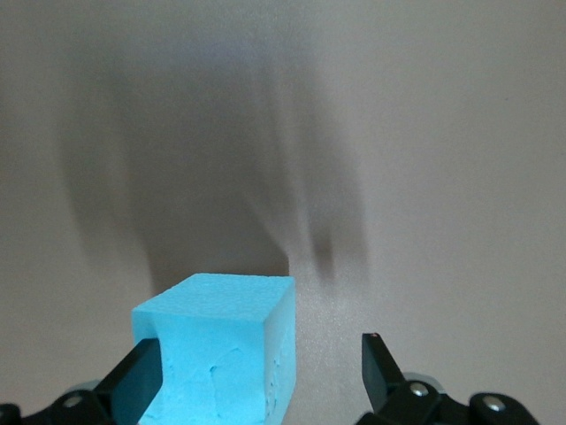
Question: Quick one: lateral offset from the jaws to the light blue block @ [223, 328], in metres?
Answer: 0.014 left

